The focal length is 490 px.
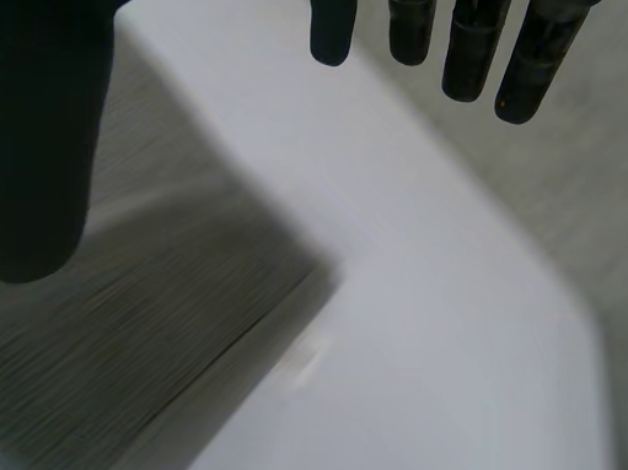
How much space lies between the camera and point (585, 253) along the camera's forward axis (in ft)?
2.04

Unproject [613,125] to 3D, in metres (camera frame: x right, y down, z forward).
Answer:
(0.347, -0.127, 0.554)

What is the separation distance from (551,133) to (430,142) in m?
0.14

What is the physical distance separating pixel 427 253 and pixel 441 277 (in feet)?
0.09

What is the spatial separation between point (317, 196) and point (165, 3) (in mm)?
218

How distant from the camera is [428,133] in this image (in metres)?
0.63

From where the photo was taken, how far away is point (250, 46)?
481 millimetres

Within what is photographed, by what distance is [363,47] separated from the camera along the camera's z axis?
0.64 metres

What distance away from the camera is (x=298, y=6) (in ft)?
1.96

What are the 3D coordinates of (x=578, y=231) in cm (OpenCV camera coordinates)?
(33.8, -0.5, 61.5)

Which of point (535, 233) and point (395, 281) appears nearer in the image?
point (395, 281)

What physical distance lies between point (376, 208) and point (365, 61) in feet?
0.82

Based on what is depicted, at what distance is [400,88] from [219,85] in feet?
1.00

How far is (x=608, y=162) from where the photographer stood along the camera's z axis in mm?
571

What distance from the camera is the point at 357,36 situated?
0.64 meters

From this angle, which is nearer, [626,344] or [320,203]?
[320,203]

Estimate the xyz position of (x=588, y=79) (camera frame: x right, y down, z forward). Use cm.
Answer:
(31.4, -17.9, 54.7)

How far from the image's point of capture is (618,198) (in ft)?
1.90

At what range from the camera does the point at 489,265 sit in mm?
545

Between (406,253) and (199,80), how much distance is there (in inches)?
9.61

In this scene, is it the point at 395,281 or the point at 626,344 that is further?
the point at 626,344
